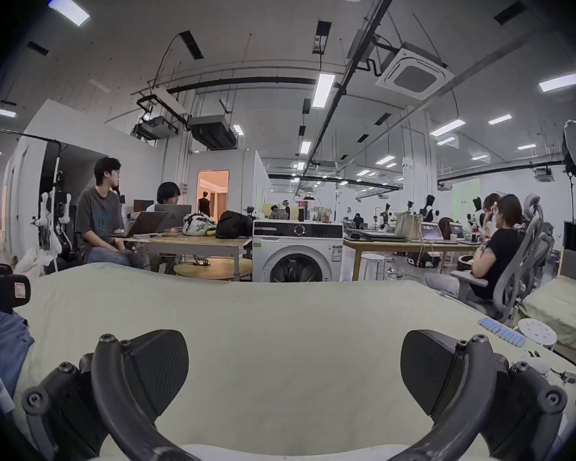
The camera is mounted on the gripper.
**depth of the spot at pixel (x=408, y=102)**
about 184.2 in

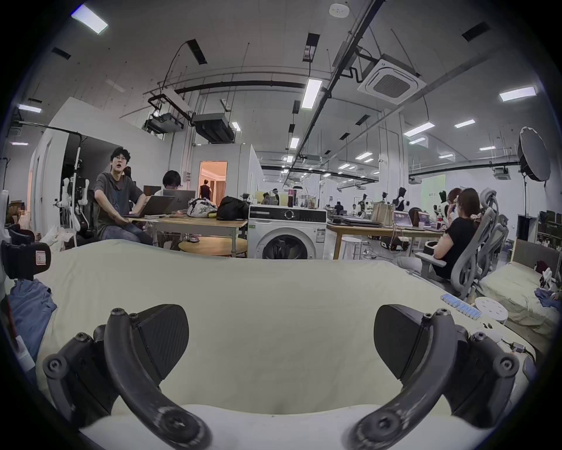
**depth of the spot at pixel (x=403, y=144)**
about 196.4 in

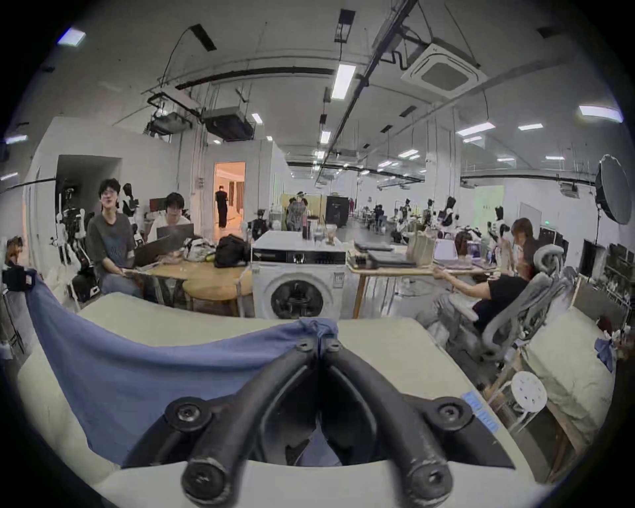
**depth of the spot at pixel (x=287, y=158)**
about 292.7 in

